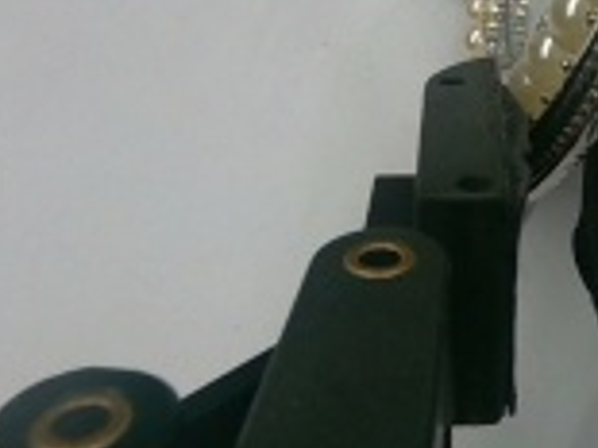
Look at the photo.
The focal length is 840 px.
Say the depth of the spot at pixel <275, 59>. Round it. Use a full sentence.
In camera coordinates, the spot at pixel <275, 59> has a depth of 19 centimetres.

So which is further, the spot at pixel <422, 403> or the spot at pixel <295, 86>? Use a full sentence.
Of the spot at pixel <422, 403> and the spot at pixel <295, 86>, the more distant from the viewpoint is the spot at pixel <295, 86>.

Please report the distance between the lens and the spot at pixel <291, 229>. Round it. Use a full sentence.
The spot at pixel <291, 229> appears at a camera distance of 17 centimetres.

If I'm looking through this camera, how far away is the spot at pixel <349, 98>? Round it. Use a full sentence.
From the viewpoint of this photo, the spot at pixel <349, 98> is 18 centimetres away.

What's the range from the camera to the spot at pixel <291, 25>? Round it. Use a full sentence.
From the viewpoint of this photo, the spot at pixel <291, 25> is 20 centimetres away.

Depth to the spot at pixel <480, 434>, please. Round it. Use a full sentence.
The image puts the spot at pixel <480, 434> at a depth of 13 centimetres.

